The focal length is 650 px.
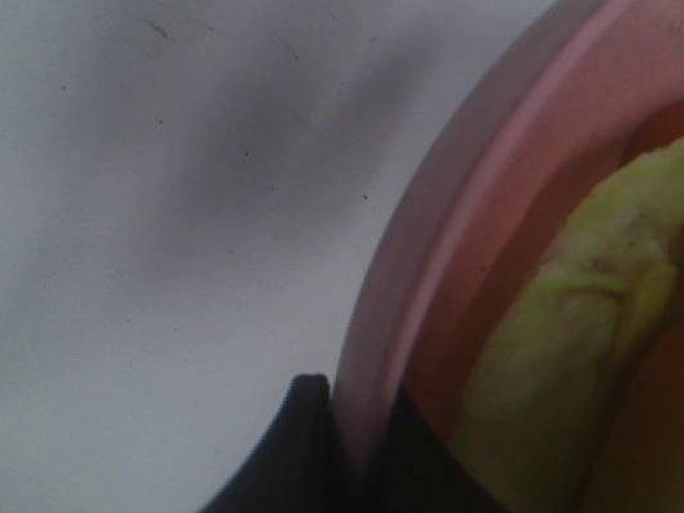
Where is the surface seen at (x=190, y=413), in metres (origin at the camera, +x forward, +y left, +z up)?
(0.234, 0.055, -0.056)

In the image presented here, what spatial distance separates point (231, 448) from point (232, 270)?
0.070m

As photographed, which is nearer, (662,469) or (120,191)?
(662,469)

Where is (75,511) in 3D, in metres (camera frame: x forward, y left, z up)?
(0.225, 0.091, -0.087)

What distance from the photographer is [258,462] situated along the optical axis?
0.279 feet

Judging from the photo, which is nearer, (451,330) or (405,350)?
(405,350)

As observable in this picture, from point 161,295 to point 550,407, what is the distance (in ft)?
0.467

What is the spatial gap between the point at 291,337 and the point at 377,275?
15.2cm

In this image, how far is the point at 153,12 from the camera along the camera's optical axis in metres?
0.195

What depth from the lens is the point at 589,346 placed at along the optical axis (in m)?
0.114

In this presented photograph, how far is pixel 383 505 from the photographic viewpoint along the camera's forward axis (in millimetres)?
81

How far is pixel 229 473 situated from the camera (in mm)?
248

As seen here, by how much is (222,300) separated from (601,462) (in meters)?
0.147

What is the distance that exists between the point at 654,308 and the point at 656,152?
27 millimetres

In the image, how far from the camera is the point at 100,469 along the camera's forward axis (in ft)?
0.736

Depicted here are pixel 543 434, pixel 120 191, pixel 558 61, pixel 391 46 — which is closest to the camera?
pixel 558 61

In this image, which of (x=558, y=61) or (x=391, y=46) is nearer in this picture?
(x=558, y=61)

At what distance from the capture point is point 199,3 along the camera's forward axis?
20.0 centimetres

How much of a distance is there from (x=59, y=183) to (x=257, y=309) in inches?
3.11

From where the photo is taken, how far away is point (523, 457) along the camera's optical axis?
4.62 inches

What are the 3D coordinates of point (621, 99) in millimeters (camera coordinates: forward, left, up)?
(117, -50, 28)

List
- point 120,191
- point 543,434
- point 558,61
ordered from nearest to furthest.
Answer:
point 558,61
point 543,434
point 120,191

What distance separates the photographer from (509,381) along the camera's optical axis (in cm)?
11.7
